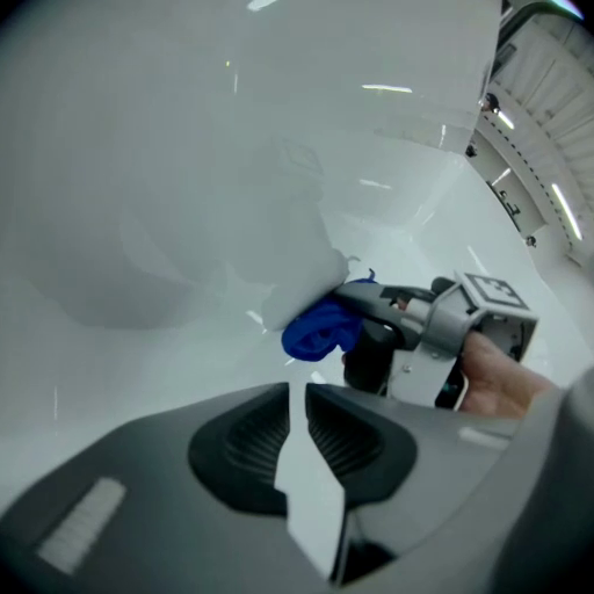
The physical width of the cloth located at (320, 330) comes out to 4.9 cm.
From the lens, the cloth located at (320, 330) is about 17.9 cm away.
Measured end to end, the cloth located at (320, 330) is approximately 7.9 cm.
